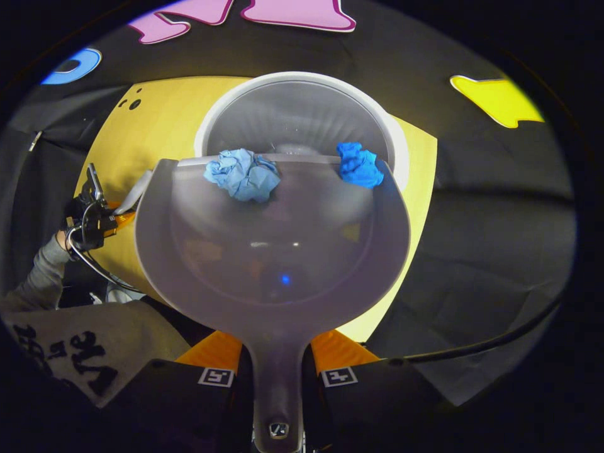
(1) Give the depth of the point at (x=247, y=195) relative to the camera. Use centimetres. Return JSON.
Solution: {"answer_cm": 16.1}
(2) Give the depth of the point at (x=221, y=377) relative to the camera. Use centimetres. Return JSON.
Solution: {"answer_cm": 5.5}
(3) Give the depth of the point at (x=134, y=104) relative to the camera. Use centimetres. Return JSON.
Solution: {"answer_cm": 38.5}
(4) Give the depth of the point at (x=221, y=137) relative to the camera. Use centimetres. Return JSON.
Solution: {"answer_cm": 19.8}
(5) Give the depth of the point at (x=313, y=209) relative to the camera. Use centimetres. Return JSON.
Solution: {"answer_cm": 17.3}
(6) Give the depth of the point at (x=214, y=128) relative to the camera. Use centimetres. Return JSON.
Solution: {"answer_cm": 18.1}
